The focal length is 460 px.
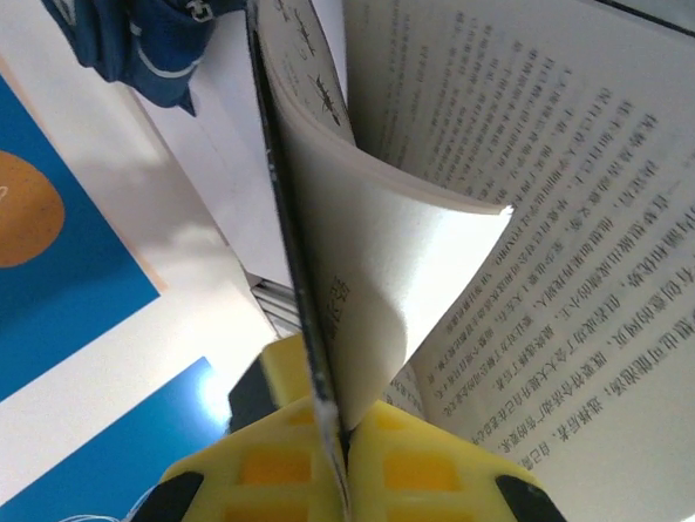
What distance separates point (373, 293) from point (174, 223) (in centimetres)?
71.1

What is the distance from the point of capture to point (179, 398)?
0.747m

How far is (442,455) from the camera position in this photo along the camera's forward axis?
7.0cm

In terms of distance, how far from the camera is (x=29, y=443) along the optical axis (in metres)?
0.641

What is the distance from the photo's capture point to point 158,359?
72.6cm

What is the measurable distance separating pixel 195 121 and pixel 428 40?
0.371m

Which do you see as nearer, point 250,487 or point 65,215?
point 250,487

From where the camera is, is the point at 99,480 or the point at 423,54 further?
the point at 99,480

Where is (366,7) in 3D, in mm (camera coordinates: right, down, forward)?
(8, -113, 204)

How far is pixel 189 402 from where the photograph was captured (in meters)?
0.754

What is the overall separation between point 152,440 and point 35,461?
0.513 feet

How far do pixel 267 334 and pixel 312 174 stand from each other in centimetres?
77.7

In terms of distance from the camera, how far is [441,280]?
74 mm

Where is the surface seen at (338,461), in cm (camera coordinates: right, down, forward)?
(-0.1, 2.8, 6.5)

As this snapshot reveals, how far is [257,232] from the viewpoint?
564mm

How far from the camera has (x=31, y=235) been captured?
0.628 metres

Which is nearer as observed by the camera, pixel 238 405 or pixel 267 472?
pixel 267 472
